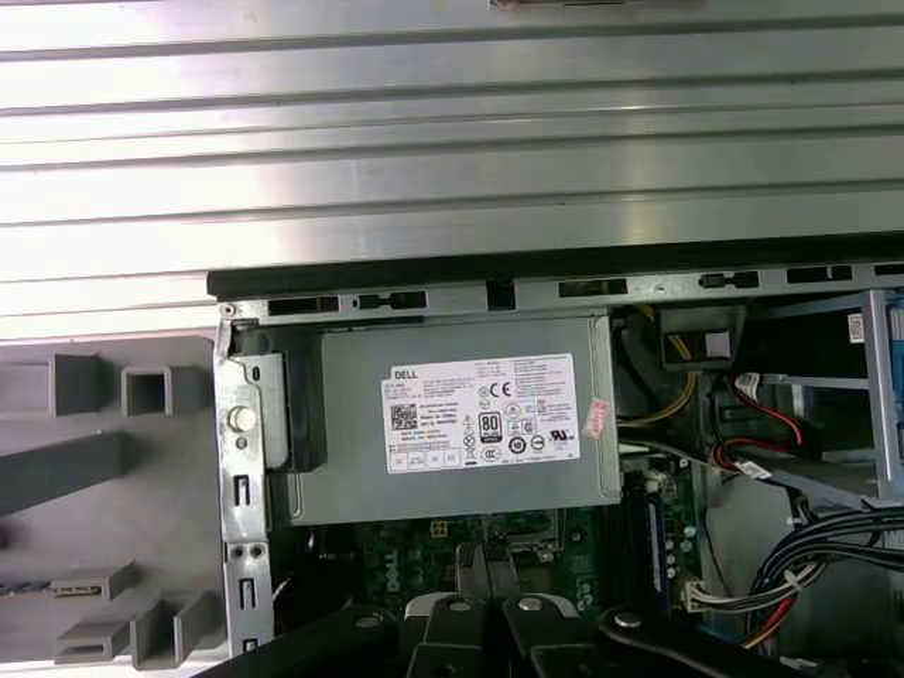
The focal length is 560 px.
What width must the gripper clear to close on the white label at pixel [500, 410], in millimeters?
Around 42 mm, I'd say.
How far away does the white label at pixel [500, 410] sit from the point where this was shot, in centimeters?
Close to 22.4 cm.
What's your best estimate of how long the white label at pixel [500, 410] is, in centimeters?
My estimate is 7.6 cm.
